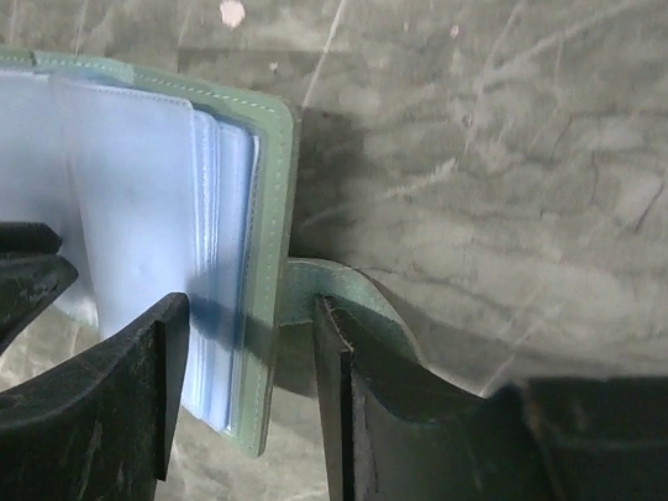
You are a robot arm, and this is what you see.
| the surface at (164, 343) vs the surface at (87, 169) closest | the surface at (164, 343) |
| closer to viewer the surface at (467, 368) vs the surface at (625, 84) | the surface at (625, 84) |
| lens-to-surface at (373, 36) distance | 0.120 meters |
| the surface at (345, 161) depth estimate | 0.135 meters |
| the surface at (341, 5) camera distance | 0.121 meters |
